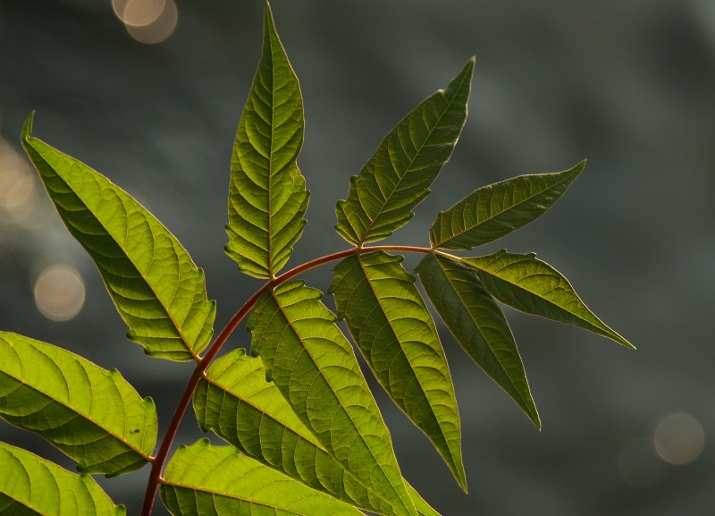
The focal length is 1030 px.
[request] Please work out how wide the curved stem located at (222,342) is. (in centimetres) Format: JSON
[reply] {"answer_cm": 0.3}
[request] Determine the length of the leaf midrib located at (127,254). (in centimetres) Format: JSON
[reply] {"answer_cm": 8.4}
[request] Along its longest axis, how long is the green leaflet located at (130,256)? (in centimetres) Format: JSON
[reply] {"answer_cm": 8.4}
